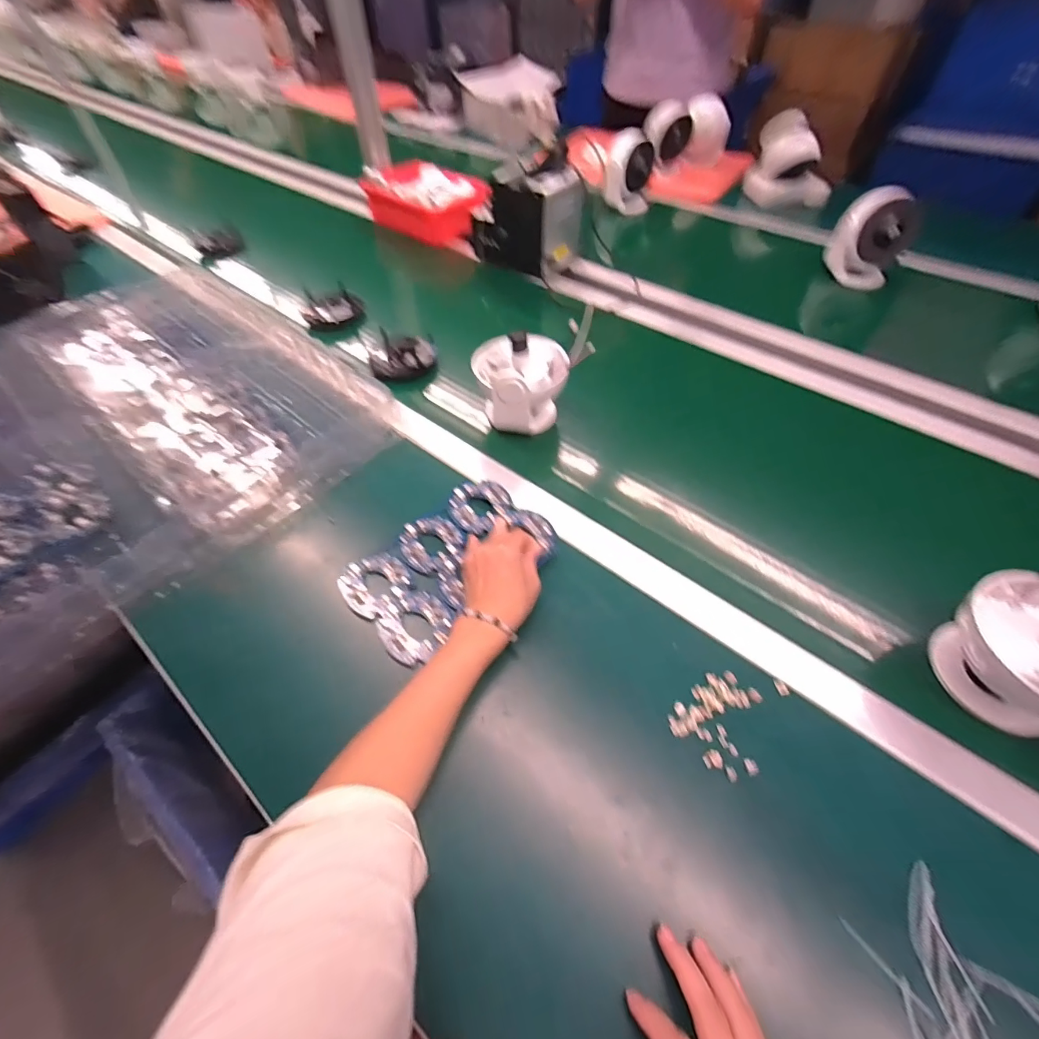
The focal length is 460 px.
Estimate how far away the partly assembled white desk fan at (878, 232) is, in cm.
81.3
